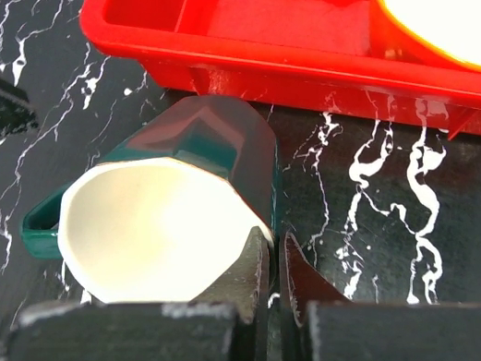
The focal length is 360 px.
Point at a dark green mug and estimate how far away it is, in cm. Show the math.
Location: (172, 203)
Edges: (79, 283), (275, 139)
Size in the image = √((275 - 79)² + (283 - 139)²) = 243 px
Physical size ≈ 10.6 cm
Depth = focal length × physical size / size in the image = 360 × 10.6 / 243 = 15.7 cm
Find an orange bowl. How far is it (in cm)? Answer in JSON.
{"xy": [393, 42], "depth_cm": 20.3}
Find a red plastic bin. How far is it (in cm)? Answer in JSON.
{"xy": [267, 35], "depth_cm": 28.0}
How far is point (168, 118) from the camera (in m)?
0.15
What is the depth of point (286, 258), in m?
0.11
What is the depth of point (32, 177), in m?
0.27
